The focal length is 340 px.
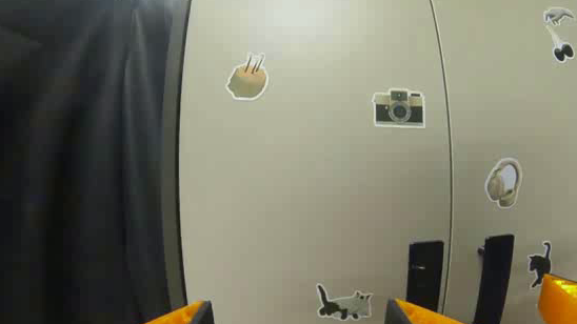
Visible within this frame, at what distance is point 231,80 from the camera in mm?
284

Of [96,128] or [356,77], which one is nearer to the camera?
[356,77]

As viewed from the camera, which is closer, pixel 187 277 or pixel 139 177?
pixel 187 277

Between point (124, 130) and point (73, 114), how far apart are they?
0.18 m

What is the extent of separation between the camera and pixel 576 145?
0.26m

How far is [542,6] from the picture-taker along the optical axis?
10.69 inches

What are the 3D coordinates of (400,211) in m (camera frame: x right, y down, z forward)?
(0.096, 0.049, 0.275)

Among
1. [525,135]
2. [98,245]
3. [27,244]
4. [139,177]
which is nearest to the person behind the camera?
[525,135]

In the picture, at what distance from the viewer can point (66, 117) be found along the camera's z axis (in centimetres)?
61.9

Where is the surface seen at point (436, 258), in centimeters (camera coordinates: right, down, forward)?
(13.1, 9.8, 26.8)

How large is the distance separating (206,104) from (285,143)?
7.9cm

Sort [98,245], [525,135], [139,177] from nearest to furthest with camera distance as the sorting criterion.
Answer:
1. [525,135]
2. [98,245]
3. [139,177]

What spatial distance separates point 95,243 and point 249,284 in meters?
0.59

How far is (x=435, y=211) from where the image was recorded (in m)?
0.27

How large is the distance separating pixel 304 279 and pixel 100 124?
698 millimetres

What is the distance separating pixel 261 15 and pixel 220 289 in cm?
28.8

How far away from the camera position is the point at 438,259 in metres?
0.27

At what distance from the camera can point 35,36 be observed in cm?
50.7

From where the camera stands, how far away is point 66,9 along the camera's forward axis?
0.59m

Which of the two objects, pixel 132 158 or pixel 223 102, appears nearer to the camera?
pixel 223 102

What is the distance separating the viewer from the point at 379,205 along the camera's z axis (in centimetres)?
27.6

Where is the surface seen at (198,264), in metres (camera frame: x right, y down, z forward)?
(-0.080, 0.103, 0.279)

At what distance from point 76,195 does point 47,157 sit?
0.13 m
